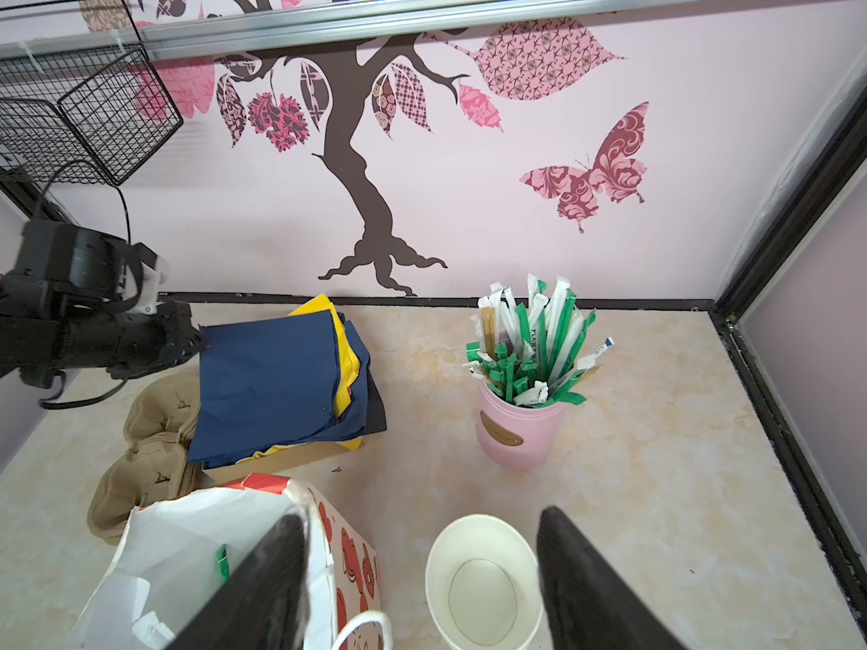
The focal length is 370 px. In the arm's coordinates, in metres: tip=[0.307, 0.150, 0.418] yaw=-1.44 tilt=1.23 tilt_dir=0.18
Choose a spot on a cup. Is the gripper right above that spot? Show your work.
Cup: pixel (484, 590)
Spot straight below the gripper: (457, 637)
Offset right in the picture ≈ 0.024 m
Offset up in the picture ≈ 0.036 m
Picture right, in the arm's axes = (cos(yaw), sin(yaw)) = (cos(-1.44), sin(-1.44)) = (0.130, -0.991)
Picture up, in the arm's axes = (-sin(yaw), cos(yaw)) = (0.991, 0.130)
Move = offset right × picture right + offset up × picture up = 0.024 × (0.130, -0.991) + 0.036 × (0.991, 0.130) = (0.039, -0.019) m
Goal = tip + move = (0.307, 0.150) + (0.039, -0.019) = (0.346, 0.131) m
Distance to move = √(0.039² + (-0.019)²) = 0.043 m
Lined up (within 0.02 m)? 0.043 ≥ 0.02, so no
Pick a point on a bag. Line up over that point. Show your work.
Bag: pixel (162, 579)
Spot straight below the gripper: (457, 637)
Offset right in the picture ≈ -0.208 m
Offset up in the picture ≈ 0.029 m
Picture right, in the arm's axes = (cos(yaw), sin(yaw)) = (cos(-1.44), sin(-1.44)) = (0.130, -0.991)
Picture up, in the arm's axes = (-sin(yaw), cos(yaw)) = (0.991, 0.130)
Move = offset right × picture right + offset up × picture up = -0.208 × (0.130, -0.991) + 0.029 × (0.991, 0.130) = (0.002, 0.210) m
Goal = tip + move = (0.307, 0.150) + (0.002, 0.210) = (0.309, 0.360) m
Distance to move = √(0.002² + 0.210²) = 0.210 m
Lined up before moving (within 0.02 m)? 0.210 ≥ 0.02, so no
